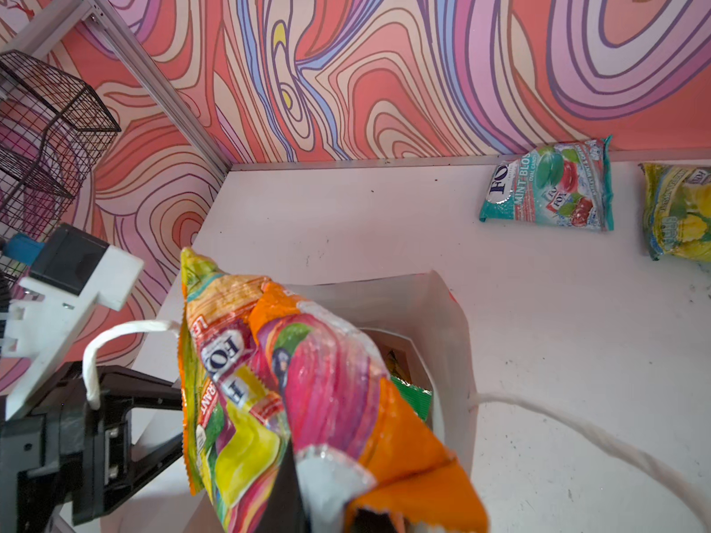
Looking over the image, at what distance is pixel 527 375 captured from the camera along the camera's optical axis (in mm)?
381

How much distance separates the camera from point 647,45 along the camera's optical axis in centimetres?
39.5

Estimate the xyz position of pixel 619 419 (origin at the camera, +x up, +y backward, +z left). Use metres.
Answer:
(-0.147, -0.346, -0.268)

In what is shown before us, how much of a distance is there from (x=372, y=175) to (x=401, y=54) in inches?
7.45

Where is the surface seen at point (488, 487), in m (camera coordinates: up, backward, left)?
(-0.223, -0.342, -0.139)

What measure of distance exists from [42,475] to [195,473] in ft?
0.269

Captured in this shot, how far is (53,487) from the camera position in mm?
137

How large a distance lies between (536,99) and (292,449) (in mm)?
548

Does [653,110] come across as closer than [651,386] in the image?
No

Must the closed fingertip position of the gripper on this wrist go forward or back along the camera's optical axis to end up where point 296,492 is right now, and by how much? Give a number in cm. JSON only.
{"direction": "back", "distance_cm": 3.1}

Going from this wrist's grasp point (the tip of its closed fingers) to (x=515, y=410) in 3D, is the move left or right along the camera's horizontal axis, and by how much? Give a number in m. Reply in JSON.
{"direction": "right", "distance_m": 0.193}

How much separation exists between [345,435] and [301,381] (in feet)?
0.057

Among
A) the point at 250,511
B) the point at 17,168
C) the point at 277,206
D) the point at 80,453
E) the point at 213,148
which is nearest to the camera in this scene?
the point at 250,511

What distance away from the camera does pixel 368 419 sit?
0.243 feet

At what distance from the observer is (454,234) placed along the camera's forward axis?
0.487 meters

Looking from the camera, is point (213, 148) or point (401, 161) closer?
point (401, 161)

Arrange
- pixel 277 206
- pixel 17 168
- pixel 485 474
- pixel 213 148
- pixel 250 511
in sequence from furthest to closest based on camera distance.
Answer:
pixel 213 148 → pixel 277 206 → pixel 17 168 → pixel 485 474 → pixel 250 511

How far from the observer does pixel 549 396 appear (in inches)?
14.45

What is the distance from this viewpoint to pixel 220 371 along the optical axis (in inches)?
4.32

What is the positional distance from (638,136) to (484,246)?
25.7 cm

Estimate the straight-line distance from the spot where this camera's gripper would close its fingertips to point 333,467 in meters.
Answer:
0.030

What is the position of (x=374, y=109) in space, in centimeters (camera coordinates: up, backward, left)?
(26.2, -53.9, -2.9)

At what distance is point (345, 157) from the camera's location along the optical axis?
64.8 cm

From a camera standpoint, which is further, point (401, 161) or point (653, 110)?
point (401, 161)

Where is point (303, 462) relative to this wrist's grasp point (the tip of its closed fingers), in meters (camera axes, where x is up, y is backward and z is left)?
(0.007, 0.024, -0.001)

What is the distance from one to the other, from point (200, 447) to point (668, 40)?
0.582 metres

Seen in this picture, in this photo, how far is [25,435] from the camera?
0.113m
